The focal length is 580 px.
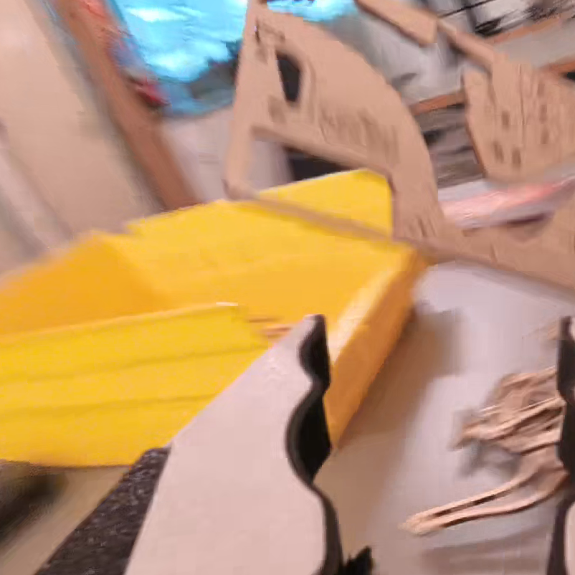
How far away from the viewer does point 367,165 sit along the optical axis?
0.172 meters

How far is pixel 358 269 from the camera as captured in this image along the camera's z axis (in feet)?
1.559

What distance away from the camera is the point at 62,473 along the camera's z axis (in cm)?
41.7

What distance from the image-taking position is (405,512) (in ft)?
0.810

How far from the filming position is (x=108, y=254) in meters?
0.577

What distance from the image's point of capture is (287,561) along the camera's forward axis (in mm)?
71

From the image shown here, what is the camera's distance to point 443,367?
34.5 centimetres

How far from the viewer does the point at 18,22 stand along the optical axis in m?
5.120
